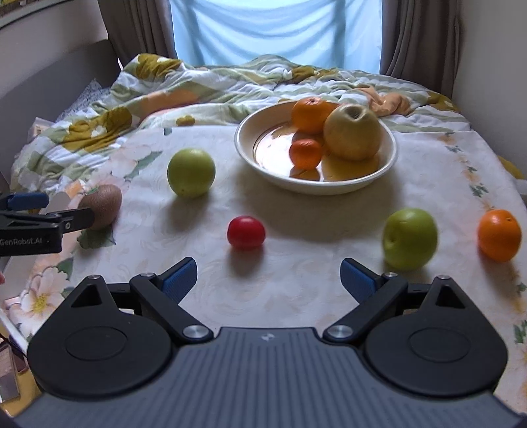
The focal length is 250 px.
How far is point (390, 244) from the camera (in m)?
0.176
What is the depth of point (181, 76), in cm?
84.6
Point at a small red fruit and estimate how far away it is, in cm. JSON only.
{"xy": [246, 231], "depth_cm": 20.3}
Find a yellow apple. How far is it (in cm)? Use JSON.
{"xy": [352, 131], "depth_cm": 24.8}
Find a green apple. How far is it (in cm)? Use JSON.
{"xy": [191, 171], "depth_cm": 23.9}
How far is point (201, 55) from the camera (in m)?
1.380
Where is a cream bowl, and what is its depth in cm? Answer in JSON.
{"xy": [389, 164], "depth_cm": 23.0}
